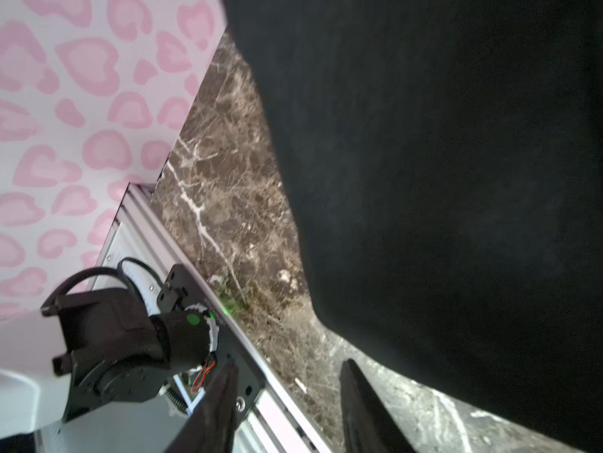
Question: If you measured from the camera, would the point at (202, 418) or the point at (258, 125) be closer?
Answer: the point at (202, 418)

Question: Is the point at (16, 230) located more distant from the camera compared to the point at (1, 384)?
Answer: yes

Question: How much is the distance from the point at (258, 125) to the point at (16, 230)? Write numbers in words.
Answer: forty-two centimetres

Question: Estimate the distance from the camera to the point at (175, 175). Write numbers in words.
Answer: thirty-nine centimetres

